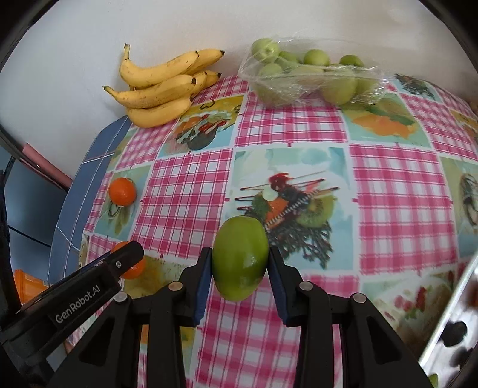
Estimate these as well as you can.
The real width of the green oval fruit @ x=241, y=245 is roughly 0.034 m.
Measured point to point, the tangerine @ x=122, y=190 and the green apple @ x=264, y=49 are 0.269 m apart.
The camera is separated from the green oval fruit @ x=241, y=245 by 0.102 m.
